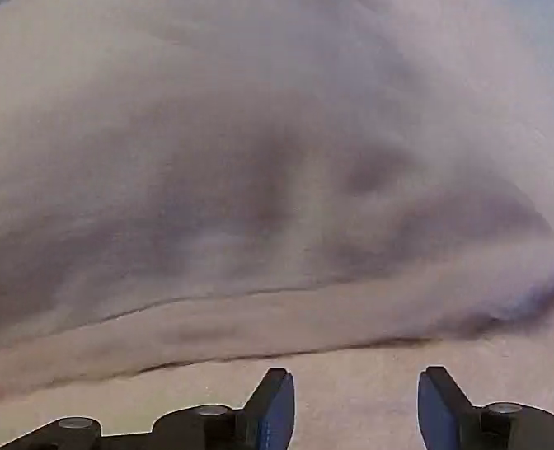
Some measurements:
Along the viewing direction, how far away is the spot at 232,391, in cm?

It's about 19.6 centimetres away.

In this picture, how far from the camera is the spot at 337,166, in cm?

20.7 centimetres, roughly.

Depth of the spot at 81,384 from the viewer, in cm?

It's about 22.0 centimetres away.

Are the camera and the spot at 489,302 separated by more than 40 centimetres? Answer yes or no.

no

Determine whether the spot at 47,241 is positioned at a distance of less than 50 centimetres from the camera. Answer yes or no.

yes

